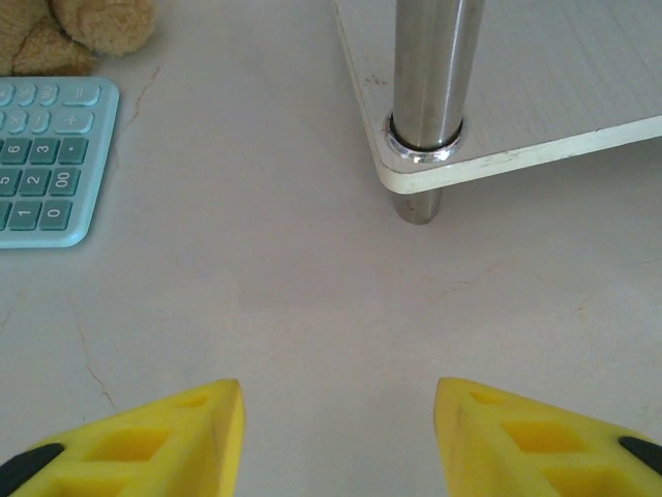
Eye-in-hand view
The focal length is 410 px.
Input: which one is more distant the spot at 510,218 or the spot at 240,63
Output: Looks like the spot at 240,63.
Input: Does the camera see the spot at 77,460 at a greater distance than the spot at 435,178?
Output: nope
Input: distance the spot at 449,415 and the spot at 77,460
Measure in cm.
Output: The distance is about 6.6 cm.
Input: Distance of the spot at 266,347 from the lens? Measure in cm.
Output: 20.0 cm or so.
